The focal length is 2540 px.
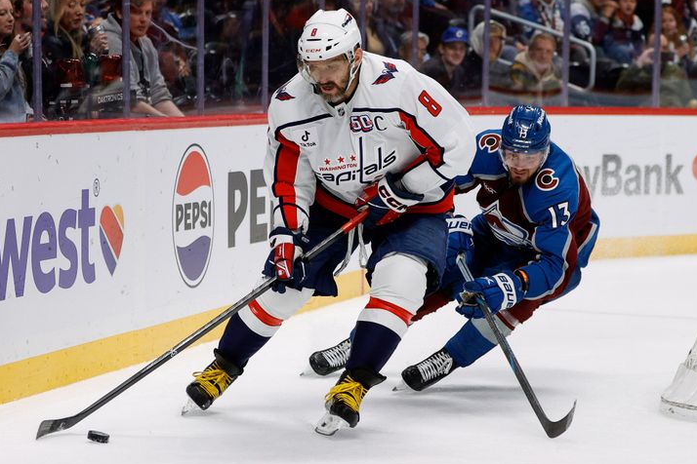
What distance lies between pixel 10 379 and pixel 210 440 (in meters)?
1.07

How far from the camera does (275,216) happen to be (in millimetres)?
7359

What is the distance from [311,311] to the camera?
11.2m

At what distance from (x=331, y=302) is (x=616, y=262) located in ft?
10.7

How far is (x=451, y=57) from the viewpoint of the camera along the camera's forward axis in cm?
1386

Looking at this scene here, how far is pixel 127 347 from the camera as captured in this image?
8858 millimetres

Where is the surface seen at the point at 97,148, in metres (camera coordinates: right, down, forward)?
(-0.84, -0.28, 8.52)

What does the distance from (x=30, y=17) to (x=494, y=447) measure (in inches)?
99.2

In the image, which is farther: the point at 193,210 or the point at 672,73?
the point at 672,73

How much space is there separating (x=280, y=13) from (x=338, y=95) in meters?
4.62

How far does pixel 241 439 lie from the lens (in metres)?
6.93

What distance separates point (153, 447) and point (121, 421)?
1.80ft

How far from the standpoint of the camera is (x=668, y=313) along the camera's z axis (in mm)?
11371

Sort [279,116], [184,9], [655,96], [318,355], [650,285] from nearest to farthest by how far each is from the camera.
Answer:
[279,116], [318,355], [184,9], [650,285], [655,96]

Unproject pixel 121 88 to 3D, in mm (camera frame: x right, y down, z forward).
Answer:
(-843, -535, 9419)

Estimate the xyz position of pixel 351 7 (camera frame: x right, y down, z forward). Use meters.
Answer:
(0.02, -1.11, 12.49)

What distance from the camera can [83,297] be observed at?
329 inches

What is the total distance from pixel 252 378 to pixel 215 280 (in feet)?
4.94

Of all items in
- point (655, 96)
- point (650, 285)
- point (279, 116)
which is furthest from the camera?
point (655, 96)

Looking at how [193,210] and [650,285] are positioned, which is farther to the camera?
[650,285]

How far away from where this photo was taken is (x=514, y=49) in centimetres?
1453

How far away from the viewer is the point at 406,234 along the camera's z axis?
23.6 feet
